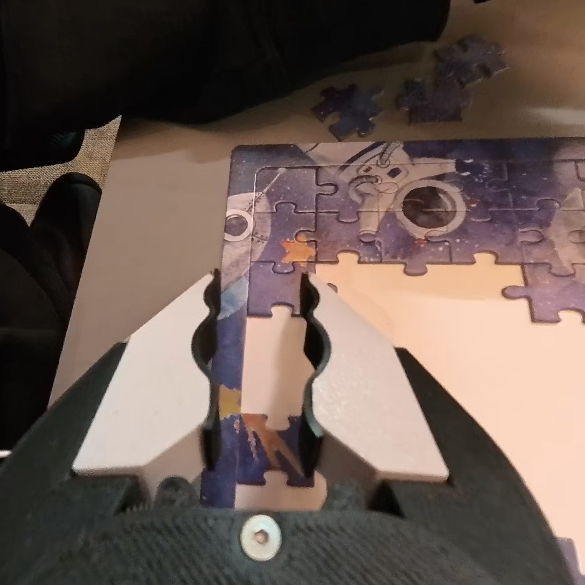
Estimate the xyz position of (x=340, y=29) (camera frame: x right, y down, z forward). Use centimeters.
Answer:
(2.1, -12.3, 16.6)

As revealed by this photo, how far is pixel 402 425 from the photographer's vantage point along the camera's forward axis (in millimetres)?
72

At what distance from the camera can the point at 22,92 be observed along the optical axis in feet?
0.574

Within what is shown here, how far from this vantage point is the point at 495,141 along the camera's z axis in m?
0.188

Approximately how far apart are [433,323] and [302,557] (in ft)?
0.420

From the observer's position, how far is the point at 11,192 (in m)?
0.987

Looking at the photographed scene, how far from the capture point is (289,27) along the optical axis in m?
0.164

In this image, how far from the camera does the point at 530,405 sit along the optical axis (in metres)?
0.145

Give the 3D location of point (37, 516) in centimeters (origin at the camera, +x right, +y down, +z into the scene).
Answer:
(-4.2, 3.7, 5.0)

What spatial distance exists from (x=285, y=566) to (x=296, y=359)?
10.6 centimetres

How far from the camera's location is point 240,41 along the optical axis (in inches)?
6.47

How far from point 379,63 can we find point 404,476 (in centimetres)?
22.4

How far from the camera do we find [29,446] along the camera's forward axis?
61 mm

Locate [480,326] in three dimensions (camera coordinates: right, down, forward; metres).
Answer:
(0.081, 0.016, 0.156)

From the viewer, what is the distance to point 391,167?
0.184 m
